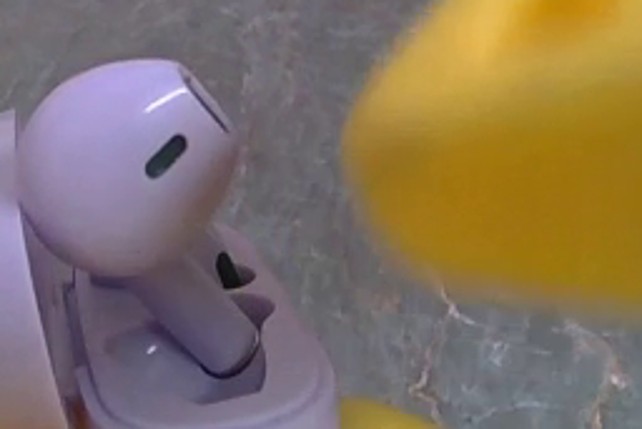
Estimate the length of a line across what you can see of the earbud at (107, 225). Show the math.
True span ≈ 1.3 cm
Opposite edges: (37, 233), (214, 214)
Span in pixels = √((214 - 37)² + (233 - 214)²) = 178 px
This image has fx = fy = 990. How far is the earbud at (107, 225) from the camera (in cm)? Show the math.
Distance from the camera = focal length · true span / span in pixels = 990 · 1.3 / 178 = 7.2 cm
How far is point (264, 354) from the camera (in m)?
0.08
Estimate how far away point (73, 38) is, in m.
0.54
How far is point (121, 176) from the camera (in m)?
0.07
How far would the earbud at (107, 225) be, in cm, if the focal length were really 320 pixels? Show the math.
Distance from the camera = focal length · true span / span in pixels = 320 · 1.3 / 178 = 2.3 cm
